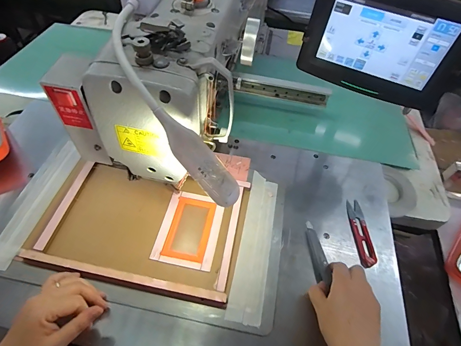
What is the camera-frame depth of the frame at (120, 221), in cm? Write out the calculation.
Edges: (32, 230), (242, 230)
Actual span across the view ≈ 33.4 cm
Span in pixels = 242 − 32 = 210 px
Focal length ≈ 280 px
Distance = focal length × actual span / span in pixels = 280 × 33.4 / 210 = 44.5 cm
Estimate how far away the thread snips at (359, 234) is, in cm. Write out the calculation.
Edges: (348, 200), (368, 268)
Actual span across the view ≈ 11.8 cm
Span in pixels = √((368 − 348)² + (268 − 200)²) = 71 px
Distance = focal length × actual span / span in pixels = 280 × 11.8 / 71 = 46.5 cm
